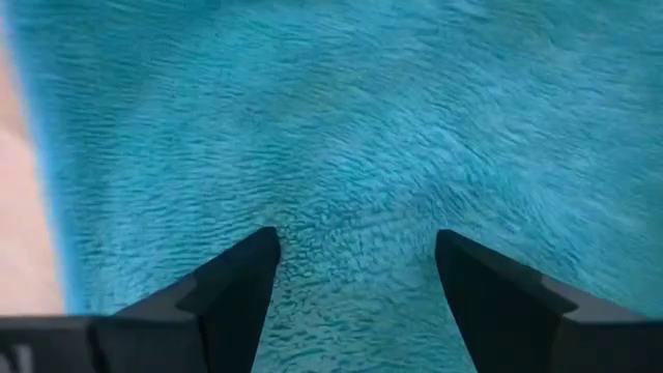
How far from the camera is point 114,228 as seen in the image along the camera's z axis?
0.334 ft

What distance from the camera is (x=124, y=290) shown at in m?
0.100

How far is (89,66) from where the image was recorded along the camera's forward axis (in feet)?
0.349

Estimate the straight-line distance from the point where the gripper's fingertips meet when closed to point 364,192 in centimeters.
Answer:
1.7

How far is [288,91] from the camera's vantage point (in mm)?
111

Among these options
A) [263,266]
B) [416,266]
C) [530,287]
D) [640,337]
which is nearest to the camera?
[640,337]

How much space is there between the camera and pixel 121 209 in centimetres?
10.3

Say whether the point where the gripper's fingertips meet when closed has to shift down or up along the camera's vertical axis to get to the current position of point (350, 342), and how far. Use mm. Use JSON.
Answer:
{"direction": "down", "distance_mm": 30}

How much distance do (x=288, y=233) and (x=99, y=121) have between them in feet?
0.226

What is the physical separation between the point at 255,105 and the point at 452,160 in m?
0.068

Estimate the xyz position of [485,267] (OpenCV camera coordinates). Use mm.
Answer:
(35, 18, 77)

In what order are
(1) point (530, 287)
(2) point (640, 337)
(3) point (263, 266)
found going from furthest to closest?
(3) point (263, 266), (1) point (530, 287), (2) point (640, 337)

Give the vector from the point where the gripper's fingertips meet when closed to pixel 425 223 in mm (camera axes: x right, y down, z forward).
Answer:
(20, -7, 2)

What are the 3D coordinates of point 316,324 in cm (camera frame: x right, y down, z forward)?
(-0.5, 4.2, 10.4)

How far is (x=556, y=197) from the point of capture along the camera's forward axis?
4.51 inches

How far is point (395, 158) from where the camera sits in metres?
0.112

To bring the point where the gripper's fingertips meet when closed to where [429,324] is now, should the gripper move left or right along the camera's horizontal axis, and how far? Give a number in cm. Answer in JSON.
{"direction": "right", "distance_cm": 2.0}

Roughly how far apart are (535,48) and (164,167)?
0.436ft

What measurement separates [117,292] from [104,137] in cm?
4.8

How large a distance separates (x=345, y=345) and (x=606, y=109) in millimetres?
122

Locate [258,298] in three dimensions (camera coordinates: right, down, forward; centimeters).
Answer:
(-1.9, 2.8, 8.6)

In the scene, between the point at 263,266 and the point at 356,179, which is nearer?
the point at 263,266

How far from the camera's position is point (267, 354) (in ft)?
0.334

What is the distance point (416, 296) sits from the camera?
0.354 feet

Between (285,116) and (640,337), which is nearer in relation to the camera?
(640,337)

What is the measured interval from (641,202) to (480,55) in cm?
7.6

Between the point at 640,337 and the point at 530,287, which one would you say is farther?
the point at 530,287
